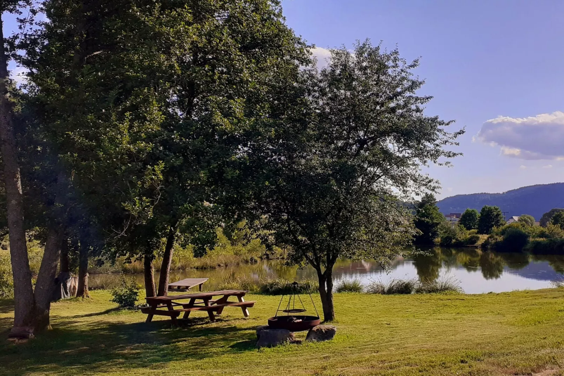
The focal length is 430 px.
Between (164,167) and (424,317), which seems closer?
(164,167)

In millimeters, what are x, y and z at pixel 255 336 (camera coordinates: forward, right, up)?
(8844, -551, -3078)

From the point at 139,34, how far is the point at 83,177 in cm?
298

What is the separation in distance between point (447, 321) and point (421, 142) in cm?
453

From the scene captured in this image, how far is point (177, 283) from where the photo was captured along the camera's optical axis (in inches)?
536

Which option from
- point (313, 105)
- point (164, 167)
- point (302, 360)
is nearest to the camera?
point (302, 360)

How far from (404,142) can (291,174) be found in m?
2.82

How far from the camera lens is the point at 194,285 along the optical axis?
13133mm

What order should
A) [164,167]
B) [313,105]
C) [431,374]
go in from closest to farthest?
[431,374] < [164,167] < [313,105]

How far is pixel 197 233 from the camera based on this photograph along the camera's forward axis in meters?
7.89

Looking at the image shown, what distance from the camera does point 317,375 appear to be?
5.40 m

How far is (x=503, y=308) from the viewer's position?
12.1 meters

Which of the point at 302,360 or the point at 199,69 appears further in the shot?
the point at 199,69

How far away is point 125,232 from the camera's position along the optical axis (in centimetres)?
818

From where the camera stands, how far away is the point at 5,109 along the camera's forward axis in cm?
879

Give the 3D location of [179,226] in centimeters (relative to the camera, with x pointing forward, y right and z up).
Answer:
(770, -185, -70)

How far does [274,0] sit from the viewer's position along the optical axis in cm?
1142

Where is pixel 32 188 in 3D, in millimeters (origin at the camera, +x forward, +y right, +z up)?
(10305, -6046, -4)

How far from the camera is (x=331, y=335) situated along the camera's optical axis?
316 inches

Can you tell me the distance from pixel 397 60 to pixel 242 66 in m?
3.64

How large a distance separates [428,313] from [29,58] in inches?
462

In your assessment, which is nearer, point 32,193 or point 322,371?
point 322,371

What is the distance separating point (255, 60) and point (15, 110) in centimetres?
553
